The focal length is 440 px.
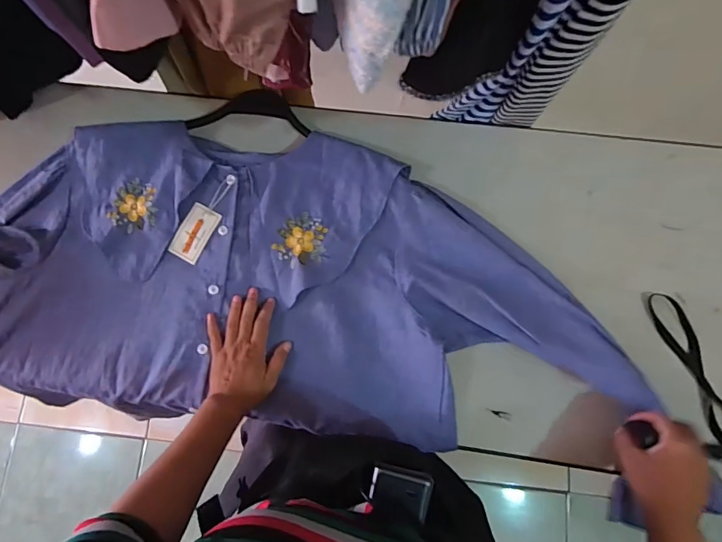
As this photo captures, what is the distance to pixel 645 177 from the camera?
629mm

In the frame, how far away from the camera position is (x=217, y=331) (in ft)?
1.852

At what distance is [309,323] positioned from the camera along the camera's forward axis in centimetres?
57.6

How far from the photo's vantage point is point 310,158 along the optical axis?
618mm

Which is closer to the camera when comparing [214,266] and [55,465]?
[214,266]

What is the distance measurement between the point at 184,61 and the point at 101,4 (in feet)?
1.068

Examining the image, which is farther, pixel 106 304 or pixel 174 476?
pixel 106 304

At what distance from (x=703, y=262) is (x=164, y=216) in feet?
2.412

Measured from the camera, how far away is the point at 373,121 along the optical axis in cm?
71.8

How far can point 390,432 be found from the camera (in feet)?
1.809

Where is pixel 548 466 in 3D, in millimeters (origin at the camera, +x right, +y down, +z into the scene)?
(525, 560, 1266)

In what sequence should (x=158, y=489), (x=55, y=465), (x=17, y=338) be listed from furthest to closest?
1. (x=55, y=465)
2. (x=17, y=338)
3. (x=158, y=489)

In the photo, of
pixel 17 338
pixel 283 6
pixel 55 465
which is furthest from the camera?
pixel 55 465

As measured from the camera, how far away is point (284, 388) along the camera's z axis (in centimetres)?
55.8

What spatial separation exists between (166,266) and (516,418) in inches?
20.11

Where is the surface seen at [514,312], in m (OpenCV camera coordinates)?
(0.189, 0.053, 0.563)

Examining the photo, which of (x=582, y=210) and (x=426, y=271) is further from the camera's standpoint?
(x=582, y=210)

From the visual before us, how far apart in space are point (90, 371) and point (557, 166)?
27.72 inches

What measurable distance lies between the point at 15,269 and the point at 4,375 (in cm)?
14.6

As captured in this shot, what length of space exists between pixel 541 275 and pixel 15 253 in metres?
0.715

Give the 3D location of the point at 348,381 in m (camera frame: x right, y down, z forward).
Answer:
(-0.019, 0.146, 0.567)

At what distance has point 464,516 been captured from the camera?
23.46 inches

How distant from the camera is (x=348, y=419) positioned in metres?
0.557
